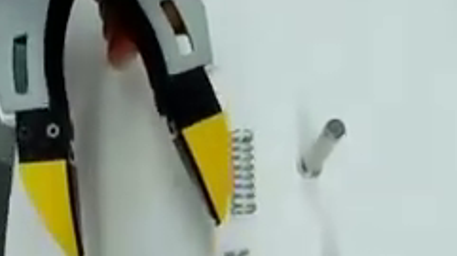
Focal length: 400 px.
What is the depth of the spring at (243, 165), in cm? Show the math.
True span ≈ 5.7 cm
Edge pixels: (243, 129), (243, 215)
Span in the image = 215 − 129 = 86 px
Depth = focal length × true span / span in the image = 400 × 5.7 / 86 = 26.5 cm
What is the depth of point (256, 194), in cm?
24.9
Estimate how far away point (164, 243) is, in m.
0.242
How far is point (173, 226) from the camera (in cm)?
24.5
